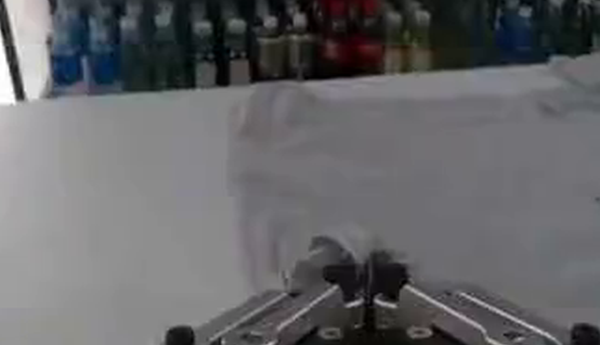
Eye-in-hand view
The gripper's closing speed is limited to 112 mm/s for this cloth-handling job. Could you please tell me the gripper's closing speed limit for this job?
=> The gripper's closing speed is limited to 112 mm/s.
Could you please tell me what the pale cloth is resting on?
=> On a pale flat surface
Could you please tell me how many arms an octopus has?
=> An octopus has eight arms.
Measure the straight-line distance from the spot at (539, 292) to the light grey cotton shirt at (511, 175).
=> approx 126 millimeters
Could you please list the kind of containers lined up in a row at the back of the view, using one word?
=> Bottles
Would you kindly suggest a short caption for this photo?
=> Robot gripper handling pale cloth
